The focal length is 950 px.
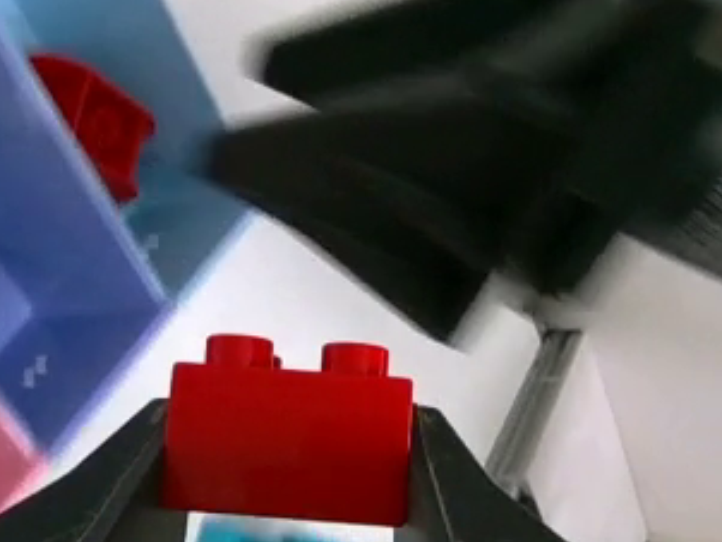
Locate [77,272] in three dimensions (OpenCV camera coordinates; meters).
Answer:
(-0.103, 0.000, 0.338)

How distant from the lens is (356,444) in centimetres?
12.1

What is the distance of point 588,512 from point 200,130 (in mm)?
607

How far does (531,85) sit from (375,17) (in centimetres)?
8.4

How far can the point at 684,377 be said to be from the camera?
2.785 ft

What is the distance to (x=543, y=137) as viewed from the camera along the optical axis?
206 mm

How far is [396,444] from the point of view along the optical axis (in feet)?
0.408

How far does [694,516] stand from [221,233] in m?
0.744

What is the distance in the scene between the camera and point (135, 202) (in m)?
0.397

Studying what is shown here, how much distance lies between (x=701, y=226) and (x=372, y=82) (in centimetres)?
10.2

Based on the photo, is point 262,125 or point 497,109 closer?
point 497,109

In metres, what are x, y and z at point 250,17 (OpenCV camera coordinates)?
(-0.059, -0.133, 0.502)

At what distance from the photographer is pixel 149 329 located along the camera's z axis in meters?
0.321

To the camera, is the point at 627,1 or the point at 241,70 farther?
the point at 241,70

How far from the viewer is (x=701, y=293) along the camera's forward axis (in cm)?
79.2

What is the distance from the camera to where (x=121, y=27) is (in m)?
0.365

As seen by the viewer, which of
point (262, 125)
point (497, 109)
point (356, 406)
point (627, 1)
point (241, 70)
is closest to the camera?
point (356, 406)
